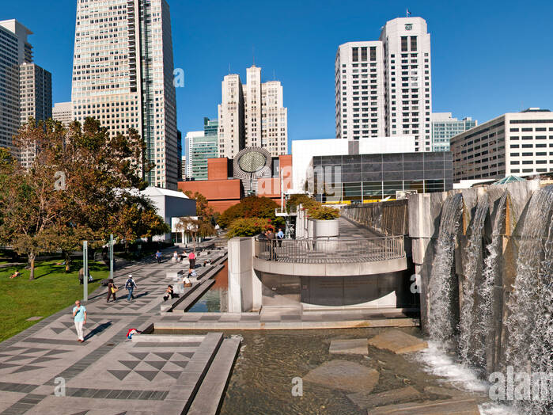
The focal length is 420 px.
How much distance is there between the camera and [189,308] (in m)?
19.7

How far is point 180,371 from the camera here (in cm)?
1130

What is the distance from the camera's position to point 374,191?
68.6 metres

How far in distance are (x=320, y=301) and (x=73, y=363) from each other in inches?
399

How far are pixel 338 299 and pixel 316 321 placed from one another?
7.95ft

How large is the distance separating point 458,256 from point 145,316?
481 inches

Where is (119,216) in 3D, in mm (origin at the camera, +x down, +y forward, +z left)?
(710, 31597, 11461)

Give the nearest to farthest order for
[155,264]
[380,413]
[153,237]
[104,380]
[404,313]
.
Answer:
[380,413], [104,380], [404,313], [155,264], [153,237]

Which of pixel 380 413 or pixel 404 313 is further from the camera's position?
pixel 404 313

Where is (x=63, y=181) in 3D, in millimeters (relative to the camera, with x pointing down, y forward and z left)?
(-1720, 29589, 14469)

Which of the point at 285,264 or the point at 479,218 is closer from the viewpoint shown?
the point at 479,218

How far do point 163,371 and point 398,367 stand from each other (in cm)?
655

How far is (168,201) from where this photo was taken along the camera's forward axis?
6208 cm

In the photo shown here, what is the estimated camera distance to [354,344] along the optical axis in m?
13.5

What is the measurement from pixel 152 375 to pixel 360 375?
216 inches

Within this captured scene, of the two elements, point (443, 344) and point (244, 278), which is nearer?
point (443, 344)

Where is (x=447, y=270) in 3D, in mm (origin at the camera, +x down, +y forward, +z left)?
(2210, 14320, -6005)

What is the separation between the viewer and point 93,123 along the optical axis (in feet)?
107

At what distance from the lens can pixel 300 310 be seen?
61.1 feet

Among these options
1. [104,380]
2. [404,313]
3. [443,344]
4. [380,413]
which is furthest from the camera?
[404,313]

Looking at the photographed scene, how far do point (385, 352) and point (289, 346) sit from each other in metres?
3.20

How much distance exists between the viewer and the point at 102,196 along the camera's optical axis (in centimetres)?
3121

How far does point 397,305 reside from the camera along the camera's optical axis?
18492mm
